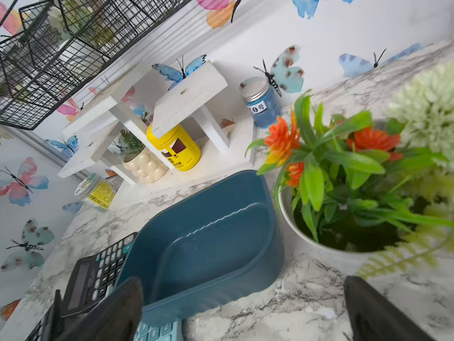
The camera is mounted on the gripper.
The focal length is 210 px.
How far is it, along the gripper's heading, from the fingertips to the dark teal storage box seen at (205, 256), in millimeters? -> approx. 195 mm
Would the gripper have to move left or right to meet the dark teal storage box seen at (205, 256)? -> left
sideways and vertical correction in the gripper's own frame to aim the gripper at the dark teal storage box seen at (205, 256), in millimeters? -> left: 56 mm / down: 191 mm
